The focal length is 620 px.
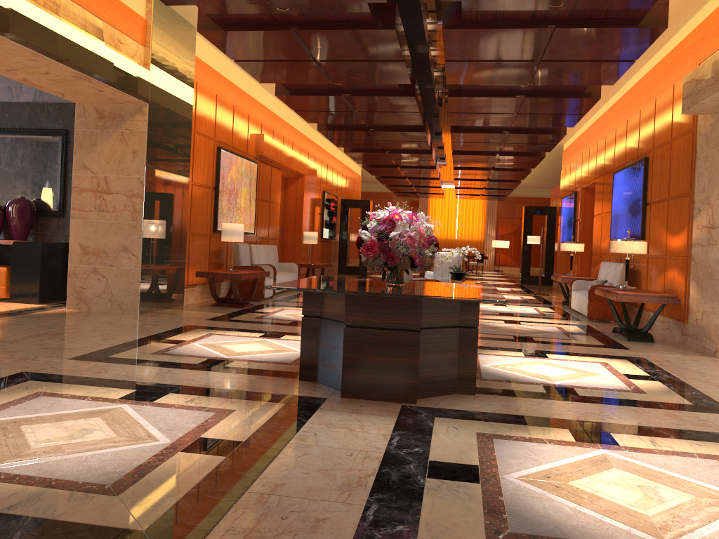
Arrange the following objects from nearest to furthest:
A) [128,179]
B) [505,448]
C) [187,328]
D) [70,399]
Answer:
[505,448] < [70,399] < [187,328] < [128,179]

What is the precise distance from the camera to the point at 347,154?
15599mm

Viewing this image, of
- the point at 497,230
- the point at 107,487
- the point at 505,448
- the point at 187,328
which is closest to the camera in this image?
the point at 107,487

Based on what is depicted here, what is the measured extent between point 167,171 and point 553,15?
17.7 feet

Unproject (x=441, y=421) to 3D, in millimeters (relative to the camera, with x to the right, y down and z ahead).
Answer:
(498, 1078, 3791)

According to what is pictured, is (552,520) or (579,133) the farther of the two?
(579,133)

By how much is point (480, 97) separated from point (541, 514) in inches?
292

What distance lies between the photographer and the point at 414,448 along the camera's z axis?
3.26 m

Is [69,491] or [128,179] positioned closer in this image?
[69,491]

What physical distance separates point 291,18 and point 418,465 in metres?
5.00

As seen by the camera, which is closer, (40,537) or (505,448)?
(40,537)

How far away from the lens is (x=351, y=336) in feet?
13.9

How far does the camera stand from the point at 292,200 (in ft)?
52.1

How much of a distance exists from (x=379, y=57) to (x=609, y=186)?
6562mm

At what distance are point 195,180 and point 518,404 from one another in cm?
688

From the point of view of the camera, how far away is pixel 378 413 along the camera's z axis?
12.8ft

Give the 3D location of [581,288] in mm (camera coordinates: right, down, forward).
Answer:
(4059, 807, 11364)

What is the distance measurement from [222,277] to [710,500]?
7246 mm

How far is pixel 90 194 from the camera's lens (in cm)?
820

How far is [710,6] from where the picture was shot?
7.45 meters

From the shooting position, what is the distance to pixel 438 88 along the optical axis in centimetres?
1216

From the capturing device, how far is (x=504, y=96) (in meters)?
9.06

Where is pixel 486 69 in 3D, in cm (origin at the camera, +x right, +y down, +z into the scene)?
(157, -217, 767)
